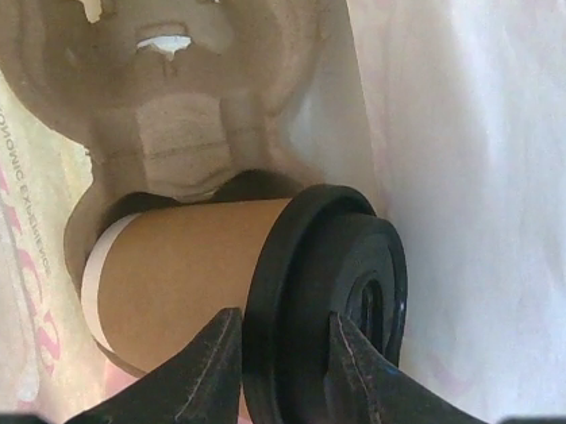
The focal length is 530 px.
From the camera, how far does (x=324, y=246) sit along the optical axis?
140mm

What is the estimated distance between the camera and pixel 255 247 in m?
0.150

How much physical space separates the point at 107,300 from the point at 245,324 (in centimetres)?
6.6

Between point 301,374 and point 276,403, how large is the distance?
1.0 cm

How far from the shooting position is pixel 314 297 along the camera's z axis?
0.436 feet

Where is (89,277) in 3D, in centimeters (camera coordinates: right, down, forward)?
(-6.7, 2.3, 18.4)

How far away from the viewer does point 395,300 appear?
175 millimetres

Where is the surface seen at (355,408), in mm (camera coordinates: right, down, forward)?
(12, 32, 85)

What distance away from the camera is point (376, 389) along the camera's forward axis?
8.7cm

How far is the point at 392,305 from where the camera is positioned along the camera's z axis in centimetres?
17.2

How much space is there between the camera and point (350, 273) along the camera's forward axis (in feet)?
0.460

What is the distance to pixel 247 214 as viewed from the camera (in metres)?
0.163

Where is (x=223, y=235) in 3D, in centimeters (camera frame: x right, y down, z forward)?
(-1.8, 0.7, 16.1)

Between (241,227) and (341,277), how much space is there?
3.8cm

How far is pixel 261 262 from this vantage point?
0.137 m

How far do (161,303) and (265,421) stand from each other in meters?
0.051

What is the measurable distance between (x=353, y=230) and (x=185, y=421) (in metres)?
0.085
